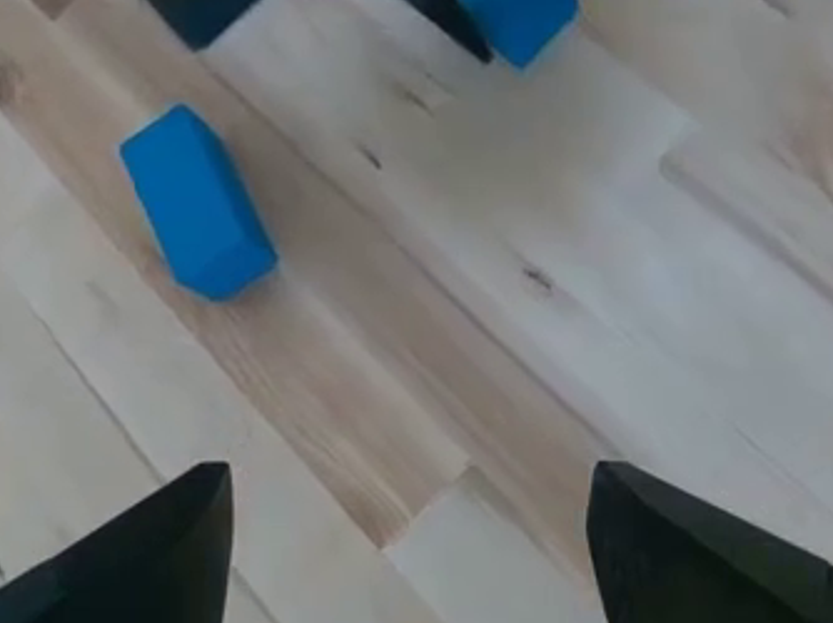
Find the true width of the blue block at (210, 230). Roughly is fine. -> Approximately 3 centimeters.
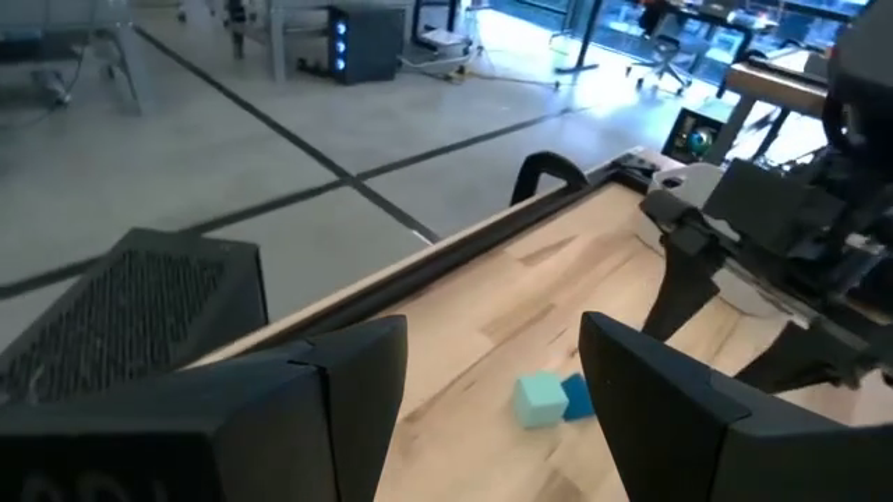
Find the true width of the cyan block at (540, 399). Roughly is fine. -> Approximately 4 centimeters.
